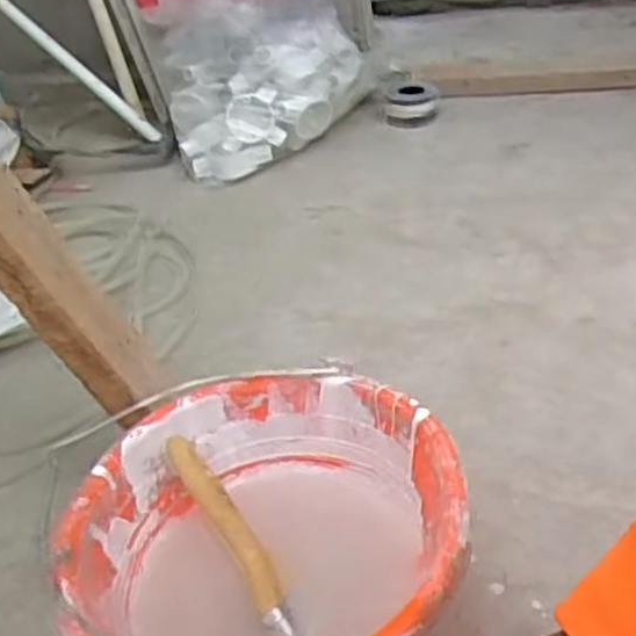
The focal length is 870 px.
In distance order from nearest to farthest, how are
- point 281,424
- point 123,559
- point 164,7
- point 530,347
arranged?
point 123,559 → point 281,424 → point 530,347 → point 164,7

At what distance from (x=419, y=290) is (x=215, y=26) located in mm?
475

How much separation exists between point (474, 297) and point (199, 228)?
0.360 metres

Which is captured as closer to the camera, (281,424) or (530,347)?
(281,424)

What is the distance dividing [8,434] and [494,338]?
47.3cm

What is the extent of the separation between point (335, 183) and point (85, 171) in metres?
0.364

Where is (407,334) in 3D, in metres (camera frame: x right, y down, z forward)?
(0.092, 0.017, 0.887)

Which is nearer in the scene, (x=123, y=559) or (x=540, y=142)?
(x=123, y=559)

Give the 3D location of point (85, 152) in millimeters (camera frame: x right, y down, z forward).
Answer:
(-330, -236, 1252)

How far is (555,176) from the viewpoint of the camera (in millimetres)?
1138

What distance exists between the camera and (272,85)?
115.9 cm

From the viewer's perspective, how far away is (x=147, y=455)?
0.599m

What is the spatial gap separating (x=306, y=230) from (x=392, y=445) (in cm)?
51.6

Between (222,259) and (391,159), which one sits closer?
(222,259)

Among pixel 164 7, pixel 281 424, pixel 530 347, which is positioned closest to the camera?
pixel 281 424

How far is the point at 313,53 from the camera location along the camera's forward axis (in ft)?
3.819

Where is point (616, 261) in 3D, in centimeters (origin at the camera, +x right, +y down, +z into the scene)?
(33.3, -6.2, 95.1)

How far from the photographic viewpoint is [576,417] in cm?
78.9

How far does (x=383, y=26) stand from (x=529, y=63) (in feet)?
0.916

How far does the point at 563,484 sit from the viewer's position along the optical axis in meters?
0.716

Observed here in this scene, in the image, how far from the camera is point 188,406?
61.6cm

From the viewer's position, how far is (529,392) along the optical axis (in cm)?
81.6

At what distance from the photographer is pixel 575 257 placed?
98.2cm
